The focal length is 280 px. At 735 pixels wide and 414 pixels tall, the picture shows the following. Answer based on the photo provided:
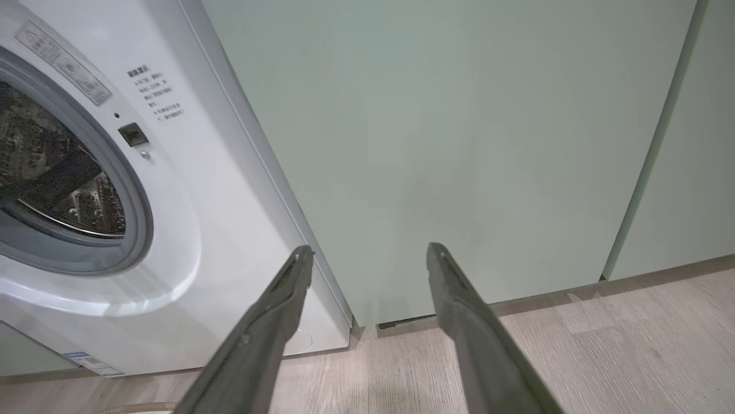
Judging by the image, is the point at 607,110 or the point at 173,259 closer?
the point at 607,110

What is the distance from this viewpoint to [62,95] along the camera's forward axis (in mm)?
263

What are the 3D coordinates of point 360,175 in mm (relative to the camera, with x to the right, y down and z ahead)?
(-8, -37, 318)

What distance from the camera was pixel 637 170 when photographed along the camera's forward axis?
1.100 feet

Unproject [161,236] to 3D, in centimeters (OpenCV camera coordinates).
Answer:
(-28.7, 3.8, 38.0)

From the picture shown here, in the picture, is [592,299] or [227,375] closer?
[227,375]

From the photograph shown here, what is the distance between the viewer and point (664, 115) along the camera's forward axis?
29.8 cm

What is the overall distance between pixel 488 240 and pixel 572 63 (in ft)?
0.744

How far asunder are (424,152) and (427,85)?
6.9 cm

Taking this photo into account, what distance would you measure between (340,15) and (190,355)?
0.655 metres

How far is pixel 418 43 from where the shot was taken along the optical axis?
0.243 meters

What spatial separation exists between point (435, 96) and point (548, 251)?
0.301 meters

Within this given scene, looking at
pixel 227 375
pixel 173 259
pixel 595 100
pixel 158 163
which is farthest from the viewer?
pixel 173 259

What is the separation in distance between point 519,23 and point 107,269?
0.627 meters

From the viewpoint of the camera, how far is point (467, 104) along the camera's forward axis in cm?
27.8

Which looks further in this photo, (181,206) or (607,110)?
(181,206)

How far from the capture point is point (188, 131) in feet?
0.891

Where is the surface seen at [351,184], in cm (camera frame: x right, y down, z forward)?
(-2.0, -2.7, 32.5)

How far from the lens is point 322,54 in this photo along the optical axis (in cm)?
24.4

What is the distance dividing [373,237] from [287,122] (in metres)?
0.181

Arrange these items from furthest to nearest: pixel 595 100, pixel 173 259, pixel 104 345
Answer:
pixel 104 345, pixel 173 259, pixel 595 100

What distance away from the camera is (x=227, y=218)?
1.113 feet

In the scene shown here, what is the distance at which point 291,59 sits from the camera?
0.803 ft
